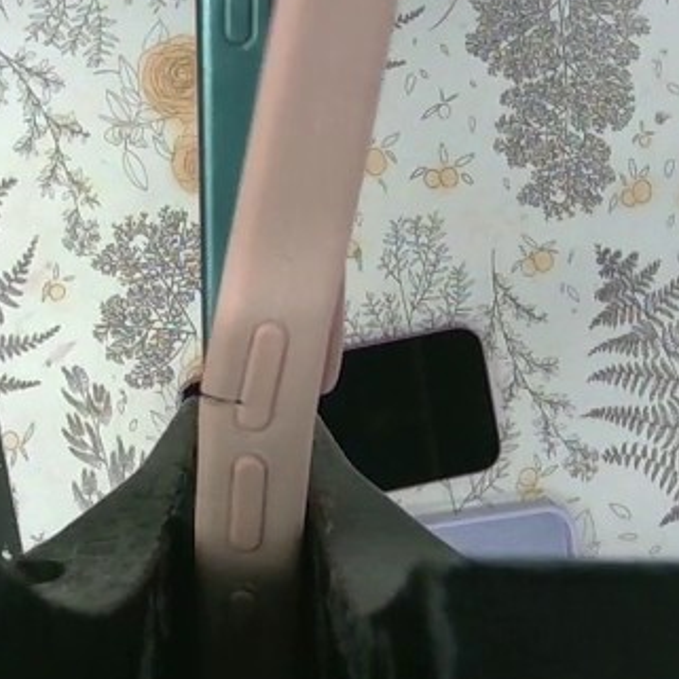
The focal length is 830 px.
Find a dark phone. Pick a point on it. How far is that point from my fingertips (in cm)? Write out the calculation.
Where the fingertips would meet: at (243, 421), depth ≈ 14.9 cm
Dark phone: at (407, 411), depth ≈ 39.0 cm
Forward = object depth - fingertip depth = 39.0 - 14.9 = 24.1 cm
Right of the fingertips ≈ 7.4 cm
Down from the fingertips ≈ 2.7 cm
Straight-line distance = √(forward² + right² + down²) = √(24.1² + 7.4² + 2.7²) = 25.4 cm
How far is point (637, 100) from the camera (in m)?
0.401
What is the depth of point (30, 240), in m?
0.388
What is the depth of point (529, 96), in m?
0.398
